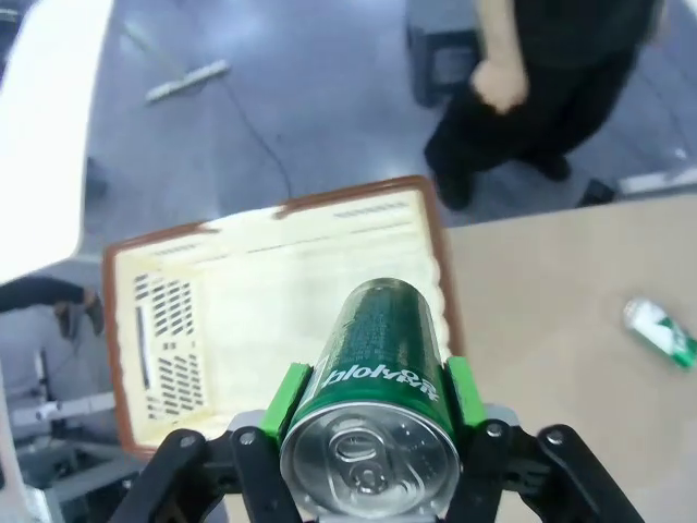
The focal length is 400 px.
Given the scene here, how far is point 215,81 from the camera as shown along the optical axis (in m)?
1.693

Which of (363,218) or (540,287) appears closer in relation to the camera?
(363,218)

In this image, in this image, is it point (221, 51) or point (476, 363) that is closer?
point (476, 363)

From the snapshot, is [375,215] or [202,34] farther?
[202,34]

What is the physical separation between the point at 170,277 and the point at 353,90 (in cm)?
128.9

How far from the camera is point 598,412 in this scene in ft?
1.493

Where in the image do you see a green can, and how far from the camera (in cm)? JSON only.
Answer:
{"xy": [661, 332], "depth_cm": 40.6}

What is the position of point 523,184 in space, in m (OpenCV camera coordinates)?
(0.652, -0.309, 1.347)

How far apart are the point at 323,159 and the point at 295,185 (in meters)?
0.153

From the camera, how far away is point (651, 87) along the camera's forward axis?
125.7 cm

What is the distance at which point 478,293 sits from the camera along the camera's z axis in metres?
0.513

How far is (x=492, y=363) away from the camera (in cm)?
49.8

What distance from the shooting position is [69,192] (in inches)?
28.17

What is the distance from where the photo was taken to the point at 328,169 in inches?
59.83

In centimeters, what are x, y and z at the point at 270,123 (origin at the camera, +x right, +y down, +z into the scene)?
(-33.0, -62.0, 159.9)

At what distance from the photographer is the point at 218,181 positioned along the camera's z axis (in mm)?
1618

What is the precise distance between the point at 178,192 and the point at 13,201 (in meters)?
0.906

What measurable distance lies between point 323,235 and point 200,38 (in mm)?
1890
